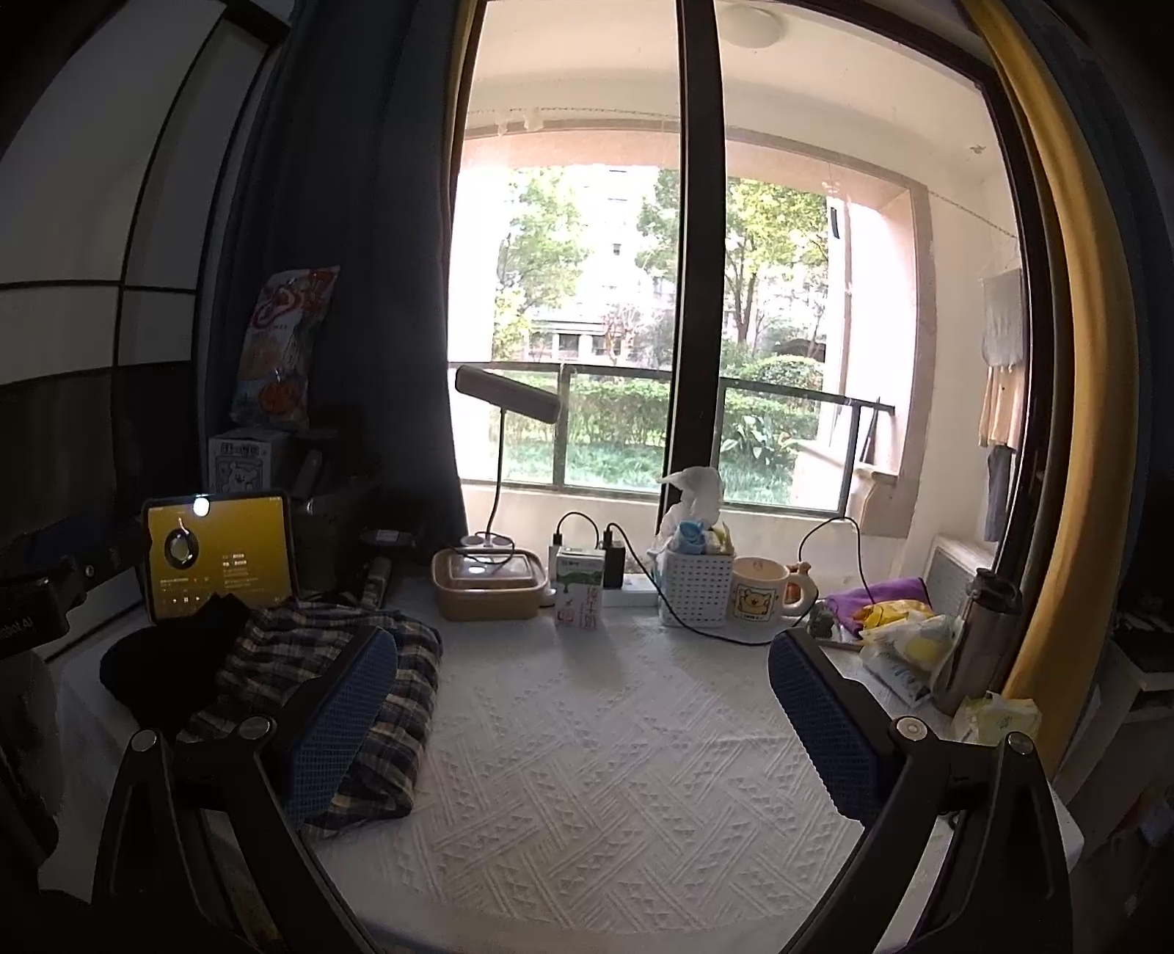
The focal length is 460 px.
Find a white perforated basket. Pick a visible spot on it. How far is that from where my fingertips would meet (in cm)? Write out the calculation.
Where the fingertips would meet: pixel (584, 628), depth: about 12.9 cm
White perforated basket: pixel (695, 584), depth: about 60.7 cm
Forward = object depth - fingertip depth = 60.7 - 12.9 = 47.8 cm
Right of the fingertips: about 15.7 cm
Down from the fingertips: about 7.6 cm
Distance = sqrt(forward^2 + right^2 + down^2) = sqrt(47.8^2 + 15.7^2 + 7.6^2) = 50.9 cm
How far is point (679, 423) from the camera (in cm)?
70.4
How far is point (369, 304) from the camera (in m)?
0.63
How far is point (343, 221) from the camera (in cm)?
61.3
